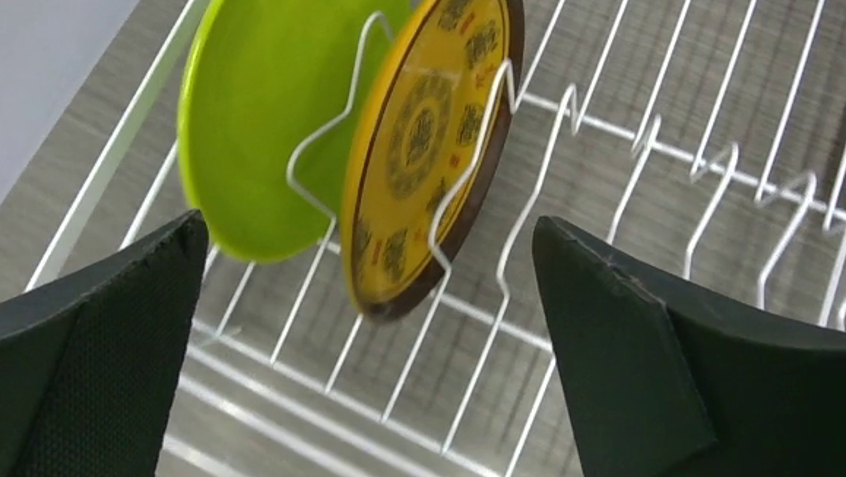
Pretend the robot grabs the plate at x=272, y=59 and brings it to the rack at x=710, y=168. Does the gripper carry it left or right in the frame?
right
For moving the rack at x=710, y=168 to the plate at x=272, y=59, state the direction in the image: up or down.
up
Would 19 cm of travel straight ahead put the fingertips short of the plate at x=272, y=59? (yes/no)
No
